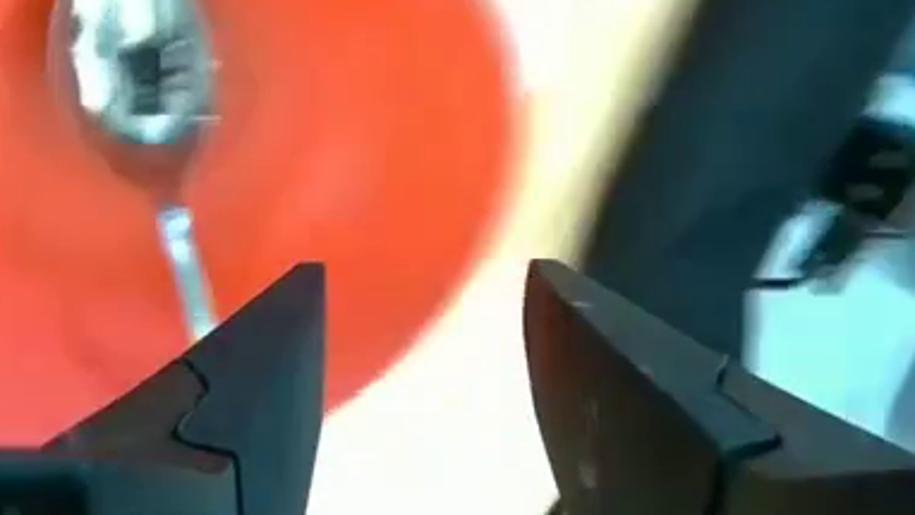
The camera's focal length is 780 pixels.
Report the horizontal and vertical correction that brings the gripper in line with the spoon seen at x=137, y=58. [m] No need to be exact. 0.06 left / 0.02 up
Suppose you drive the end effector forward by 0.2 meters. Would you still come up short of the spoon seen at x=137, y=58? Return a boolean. False
